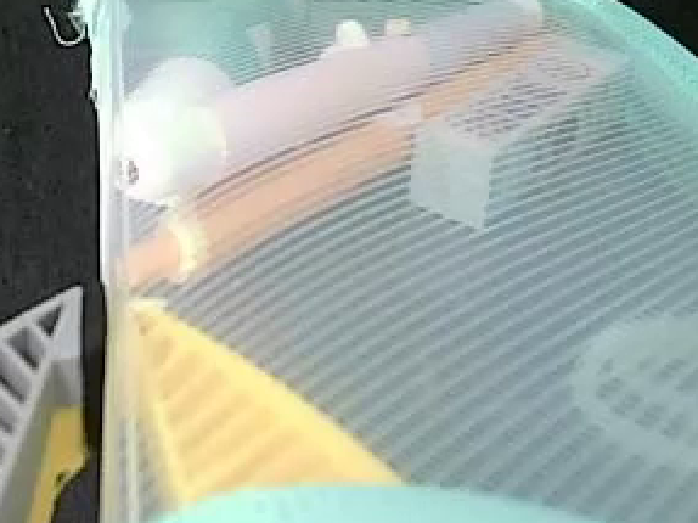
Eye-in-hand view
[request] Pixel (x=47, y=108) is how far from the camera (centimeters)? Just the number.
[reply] 23.2
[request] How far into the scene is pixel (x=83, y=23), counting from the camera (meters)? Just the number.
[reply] 0.223
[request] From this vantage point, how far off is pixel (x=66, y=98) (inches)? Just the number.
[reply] 9.1
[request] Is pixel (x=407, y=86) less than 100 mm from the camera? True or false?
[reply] False
